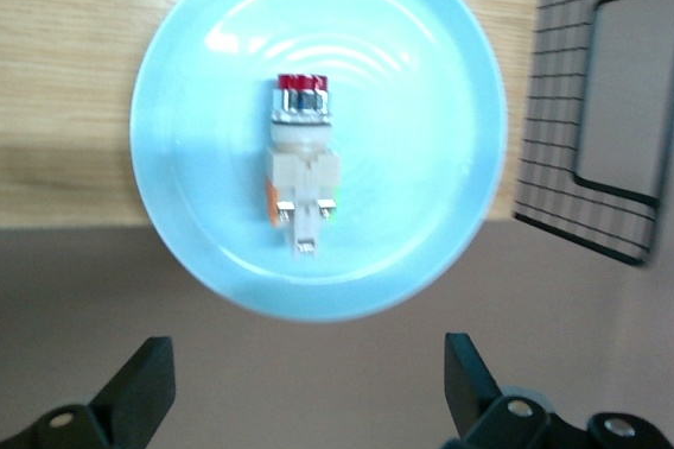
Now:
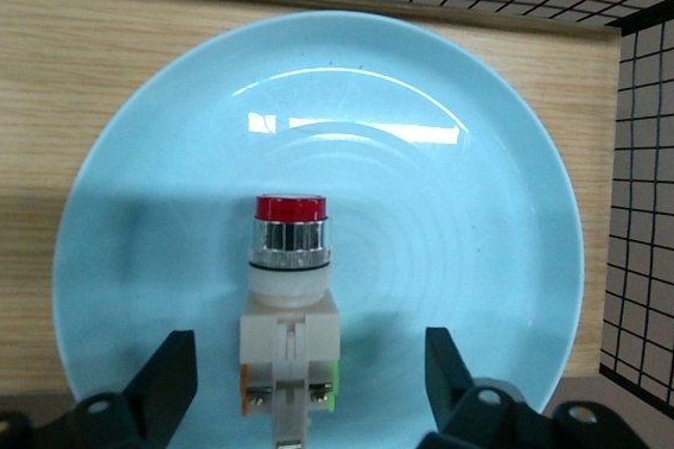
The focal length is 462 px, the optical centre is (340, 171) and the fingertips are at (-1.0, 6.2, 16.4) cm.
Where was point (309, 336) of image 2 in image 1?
[320, 170]
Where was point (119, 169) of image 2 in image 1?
[171, 53]
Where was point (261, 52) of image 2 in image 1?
out of view
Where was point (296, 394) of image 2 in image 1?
[310, 209]
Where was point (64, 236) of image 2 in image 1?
[137, 104]
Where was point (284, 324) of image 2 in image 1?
[303, 161]
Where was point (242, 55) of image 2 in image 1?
out of view
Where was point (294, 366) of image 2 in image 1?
[310, 189]
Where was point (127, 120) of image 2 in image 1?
[178, 17]
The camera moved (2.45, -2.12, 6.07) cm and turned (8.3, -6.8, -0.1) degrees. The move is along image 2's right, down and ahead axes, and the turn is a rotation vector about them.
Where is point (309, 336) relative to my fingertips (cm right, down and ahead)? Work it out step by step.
Match in image 1: (320, 170)
Lens distortion: small
Corrected for the turn = (320, 170) rotated by (-8.3, 6.8, 0.1) degrees = (375, 238)
Disparity in y = 238 - 336 = -98 px
Pixels from centre = 238 - 171 = 67 px
Depth = (focal length * move down - pixels from centre * move ahead) / disparity = (462 * (-2.12) - 67 * 6.07) / (-98) = (-979.44 - 406.69) / (-98) = -1386.13 / (-98) = 14.1 cm
Right of the camera = (x - centre x) * depth / focal length = (309 - 340) * 14.1 / 462 = -0.9 cm
Down from the camera = (y - centre y) * depth / focal length = (336 - 171) * 14.1 / 462 = 5.0 cm
From the fingertips = (right, down, depth) - fingertips = (-0.9, 5.0, 14.1) - (-1.0, 6.2, 16.4) = (0.1, -1.2, -2.3) cm
Between the fingers? maybe
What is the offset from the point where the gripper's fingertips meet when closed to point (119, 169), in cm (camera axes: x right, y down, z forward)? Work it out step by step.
Match in image 1: (171, 53)
Lens distortion: small
Corrected for the turn = (171, 53) rotated by (-8.3, 6.8, 0.1) degrees = (234, 125)
Disparity in x = 234 - 119 = 115 px
Pixels from centre = 234 - 340 = -106 px
Depth = (focal length * move right - pixels from centre * move ahead) / disparity = (462 * 2.45 - (-106) * 6.07) / 115 = (1131.9 - (-643.42)) / 115 = 1775.32 / 115 = 15.4 cm
Right of the camera = (x - centre x) * depth / focal length = (119 - 340) * 15.4 / 462 = -7.4 cm
Down from the camera = (y - centre y) * depth / focal length = (169 - 171) * 15.4 / 462 = -0.1 cm
From the fingertips = (right, down, depth) - fingertips = (-7.4, -0.1, 15.4) - (-1.0, 6.2, 16.4) = (-6.4, -6.3, -1.0) cm
Between the fingers? no
